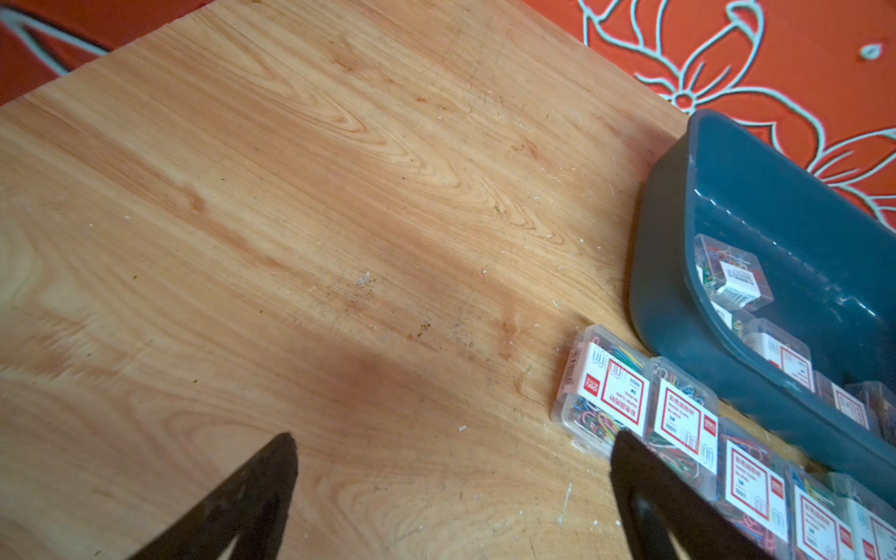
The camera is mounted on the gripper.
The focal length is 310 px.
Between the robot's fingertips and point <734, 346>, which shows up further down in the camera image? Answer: The robot's fingertips are further down in the camera image.
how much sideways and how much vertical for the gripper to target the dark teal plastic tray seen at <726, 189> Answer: Translate 0.296 metres to the right and 0.008 metres up.
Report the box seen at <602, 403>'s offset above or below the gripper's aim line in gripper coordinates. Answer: The up/down offset of the box seen at <602, 403> from the tool axis, in the tool frame, is 0.066 metres down.
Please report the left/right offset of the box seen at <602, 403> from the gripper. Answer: 0.091 metres to the right, more or less.
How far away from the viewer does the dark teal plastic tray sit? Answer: About 0.340 metres from the camera.
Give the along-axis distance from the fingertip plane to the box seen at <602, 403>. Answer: Still 0.074 metres.
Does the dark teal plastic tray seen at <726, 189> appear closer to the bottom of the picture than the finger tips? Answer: No.
